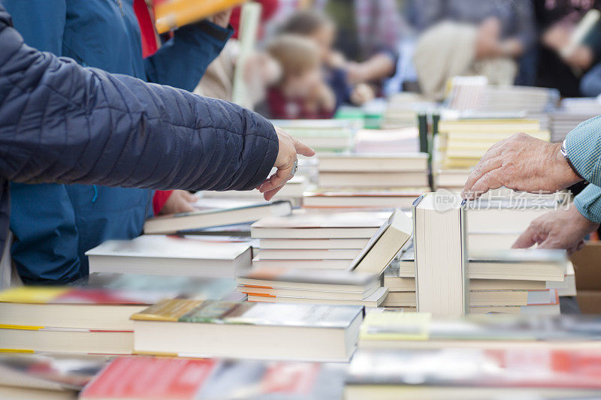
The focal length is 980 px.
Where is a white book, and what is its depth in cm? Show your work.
Location: (171, 256)
Opposite edges: (86, 254), (251, 257)
Span in pixels = sqrt((251 - 86)^2 + (257 - 254)^2) = 165 px
True span: about 22.9 cm
Distance from the camera = focal length * true span / span in pixels = 980 * 22.9 / 165 = 136.0 cm
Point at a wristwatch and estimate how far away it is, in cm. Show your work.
Location: (568, 160)
Opposite edges: (561, 143), (582, 179)
Span in pixels = sqrt((582 - 561)^2 + (179 - 143)^2) = 42 px
True span: about 5.6 cm
Distance from the camera = focal length * true span / span in pixels = 980 * 5.6 / 42 = 130.7 cm
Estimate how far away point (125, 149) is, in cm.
110.8
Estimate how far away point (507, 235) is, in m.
1.552
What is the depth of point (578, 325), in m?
1.047
